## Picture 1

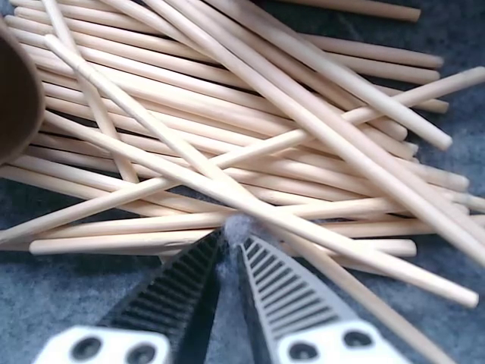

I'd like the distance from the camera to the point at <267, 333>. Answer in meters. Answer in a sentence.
The distance between the camera and the point at <267, 333> comes out to 0.072 m.
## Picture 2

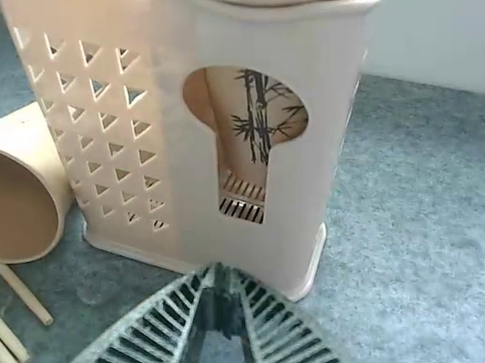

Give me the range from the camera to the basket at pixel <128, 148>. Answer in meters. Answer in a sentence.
From where the picture was taken, the basket at pixel <128, 148> is about 0.191 m away.
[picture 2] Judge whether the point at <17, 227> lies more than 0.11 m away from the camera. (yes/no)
yes
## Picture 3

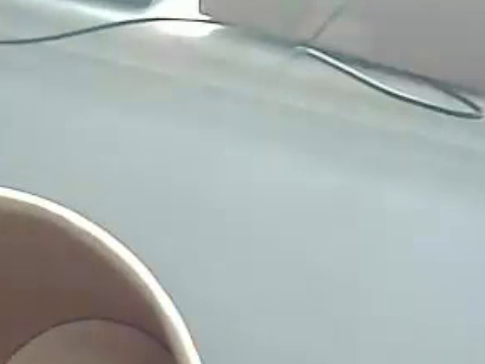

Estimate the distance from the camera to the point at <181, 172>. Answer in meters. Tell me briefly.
The depth of the point at <181, 172> is 0.501 m.
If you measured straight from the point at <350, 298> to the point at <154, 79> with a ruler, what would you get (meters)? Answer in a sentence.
The distance of the point at <350, 298> from the point at <154, 79> is about 0.191 m.
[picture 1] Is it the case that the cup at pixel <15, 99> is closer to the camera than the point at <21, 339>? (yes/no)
yes
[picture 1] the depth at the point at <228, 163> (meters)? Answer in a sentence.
Looking through the camera, the point at <228, 163> is about 0.125 m away.
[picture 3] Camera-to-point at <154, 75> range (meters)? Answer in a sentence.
The photo places the point at <154, 75> at a depth of 0.474 m.
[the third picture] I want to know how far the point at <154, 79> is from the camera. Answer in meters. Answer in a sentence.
The point at <154, 79> appears at a camera distance of 0.477 m.
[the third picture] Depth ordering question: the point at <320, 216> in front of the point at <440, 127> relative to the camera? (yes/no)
no
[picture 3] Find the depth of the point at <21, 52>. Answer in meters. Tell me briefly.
The depth of the point at <21, 52> is 0.502 m.
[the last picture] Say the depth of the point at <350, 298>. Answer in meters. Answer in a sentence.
The estimated depth of the point at <350, 298> from the camera is 0.499 m.
